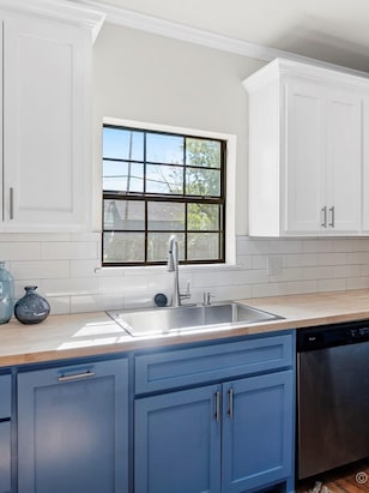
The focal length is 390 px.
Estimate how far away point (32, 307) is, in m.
1.94
